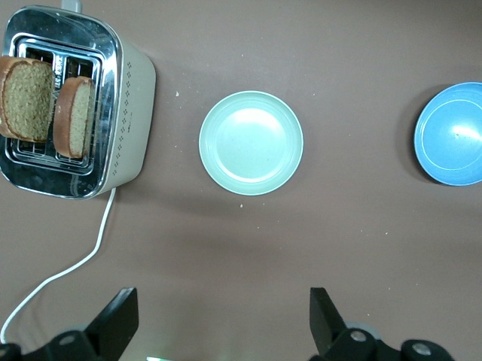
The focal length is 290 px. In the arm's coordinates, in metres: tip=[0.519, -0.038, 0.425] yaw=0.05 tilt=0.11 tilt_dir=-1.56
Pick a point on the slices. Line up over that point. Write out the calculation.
Slices: at (46, 104)
Spot straight below the gripper: (239, 173)
Offset right in the picture ≈ -0.265 m
Offset up in the picture ≈ 0.127 m
Picture right, in the arm's axes = (cos(yaw), sin(yaw)) = (cos(0.05), sin(0.05)) = (0.999, 0.050)
Picture up, in the arm's axes = (-sin(yaw), cos(yaw)) = (-0.050, 0.999)
Move = offset right * picture right + offset up * picture up = -0.265 * (0.999, 0.050) + 0.127 * (-0.050, 0.999) = (-0.271, 0.114) m
Goal = tip + move = (0.519, -0.038) + (-0.271, 0.114) = (0.248, 0.076) m
Length of the move = sqrt((-0.271)^2 + 0.114^2) = 0.294 m
Lined up already (within 0.02 m)? 0.294 >= 0.02, so no
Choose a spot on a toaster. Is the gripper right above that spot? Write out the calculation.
Toaster: at (129, 113)
Spot straight below the gripper: (239, 173)
Offset right in the picture ≈ -0.162 m
Offset up in the picture ≈ 0.115 m
Picture right, in the arm's axes = (cos(yaw), sin(yaw)) = (cos(0.05), sin(0.05)) = (0.999, 0.050)
Picture up, in the arm's axes = (-sin(yaw), cos(yaw)) = (-0.050, 0.999)
Move = offset right * picture right + offset up * picture up = -0.162 * (0.999, 0.050) + 0.115 * (-0.050, 0.999) = (-0.168, 0.107) m
Goal = tip + move = (0.519, -0.038) + (-0.168, 0.107) = (0.351, 0.069) m
Length of the move = sqrt((-0.168)^2 + 0.107^2) = 0.199 m
Lined up (within 0.02 m)? 0.199 >= 0.02, so no
